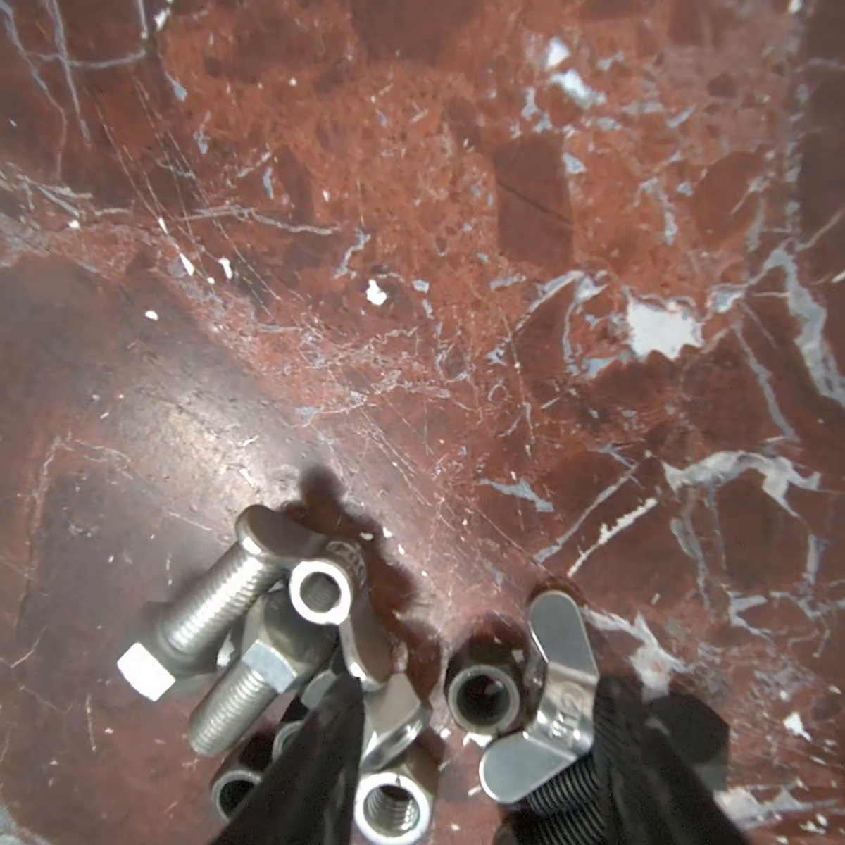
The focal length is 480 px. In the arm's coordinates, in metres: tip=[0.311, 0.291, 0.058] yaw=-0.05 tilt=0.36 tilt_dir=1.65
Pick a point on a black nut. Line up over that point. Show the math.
Black nut: at (484, 703)
Where the gripper would land: (485, 589)
Error right in the image ≈ 0.000 m
Error up in the image ≈ -0.029 m
Image right, in the arm's axes = (cos(yaw), sin(yaw)) = (cos(-0.05), sin(-0.05)) = (0.999, -0.050)
Image up, in the arm's axes = (-sin(yaw), cos(yaw)) = (0.050, 0.999)
Move = error right * image right + error up * image up = 0.000 * (0.999, -0.050) + (-0.029) * (0.050, 0.999) = (-0.001, -0.029) m
New position = tip + move = (0.311, 0.291) + (-0.001, -0.029) = (0.310, 0.262) m
Distance to move = sqrt((-0.001)^2 + (-0.029)^2) = 0.029 m
Lined up before the move (within 0.02 m)? 0.029 >= 0.02, so no
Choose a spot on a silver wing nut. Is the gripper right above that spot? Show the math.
Silver wing nut: at (552, 696)
Where the gripper would land: (485, 589)
Error right in the image ≈ 0.019 m
Error up in the image ≈ -0.021 m
Image right, in the arm's axes = (cos(yaw), sin(yaw)) = (cos(-0.05), sin(-0.05)) = (0.999, -0.050)
Image up, in the arm's axes = (-sin(yaw), cos(yaw)) = (0.050, 0.999)
Move = error right * image right + error up * image up = 0.019 * (0.999, -0.050) + (-0.021) * (0.050, 0.999) = (0.018, -0.022) m
New position = tip + move = (0.311, 0.291) + (0.018, -0.022) = (0.329, 0.269) m
Distance to move = sqrt(0.018^2 + (-0.022)^2) = 0.028 m
Lined up (within 0.02 m)? 0.028 >= 0.02, so no
